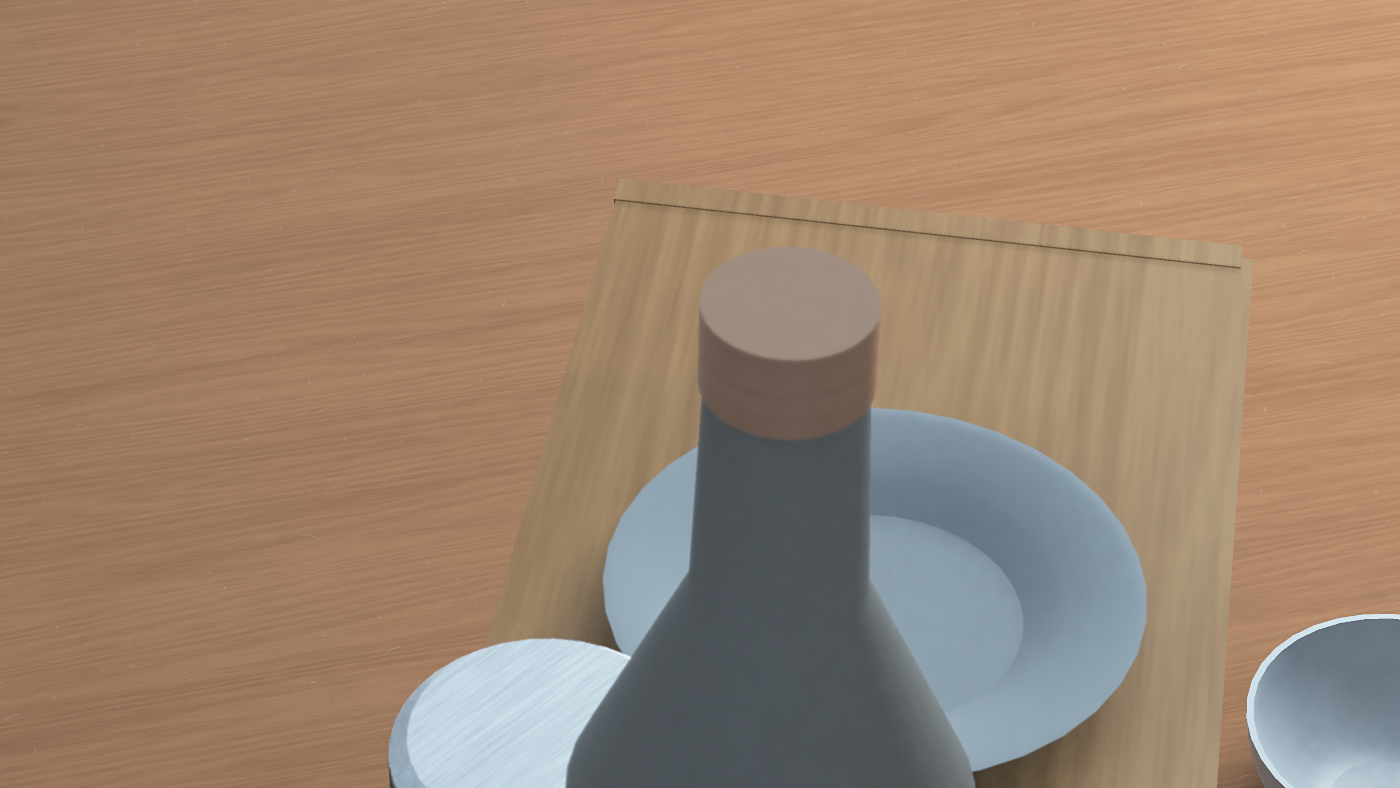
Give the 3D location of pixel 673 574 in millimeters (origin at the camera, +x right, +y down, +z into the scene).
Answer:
(-7, 48, 973)

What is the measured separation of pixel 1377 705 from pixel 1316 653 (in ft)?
0.131

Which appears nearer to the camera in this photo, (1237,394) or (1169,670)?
(1169,670)

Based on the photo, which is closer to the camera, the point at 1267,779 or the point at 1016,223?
the point at 1016,223

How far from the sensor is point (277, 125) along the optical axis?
1990mm

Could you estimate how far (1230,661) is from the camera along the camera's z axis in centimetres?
168.1

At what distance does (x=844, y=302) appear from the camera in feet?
1.965

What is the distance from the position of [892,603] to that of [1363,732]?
0.710 metres

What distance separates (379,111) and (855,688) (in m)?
1.397

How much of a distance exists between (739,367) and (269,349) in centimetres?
127.1

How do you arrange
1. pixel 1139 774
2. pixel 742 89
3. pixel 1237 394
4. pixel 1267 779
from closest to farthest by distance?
pixel 1139 774 < pixel 1237 394 < pixel 1267 779 < pixel 742 89

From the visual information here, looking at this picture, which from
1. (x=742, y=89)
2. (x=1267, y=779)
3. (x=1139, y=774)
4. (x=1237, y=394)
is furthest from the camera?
(x=742, y=89)

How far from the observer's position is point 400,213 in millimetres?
1931

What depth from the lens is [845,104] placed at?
2.014 metres

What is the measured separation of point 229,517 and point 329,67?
0.376 m

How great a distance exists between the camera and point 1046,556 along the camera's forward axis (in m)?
0.983

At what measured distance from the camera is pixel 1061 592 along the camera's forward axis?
0.972 meters

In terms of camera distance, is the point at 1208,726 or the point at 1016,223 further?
the point at 1016,223

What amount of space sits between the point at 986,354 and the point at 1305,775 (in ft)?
2.003

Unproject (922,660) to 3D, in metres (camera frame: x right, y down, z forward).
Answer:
(0.059, 0.070, 0.959)

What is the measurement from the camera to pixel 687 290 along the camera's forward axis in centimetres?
108.4

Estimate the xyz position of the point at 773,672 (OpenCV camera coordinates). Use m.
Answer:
(0.013, 0.048, 0.629)

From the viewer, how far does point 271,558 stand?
172.4 cm
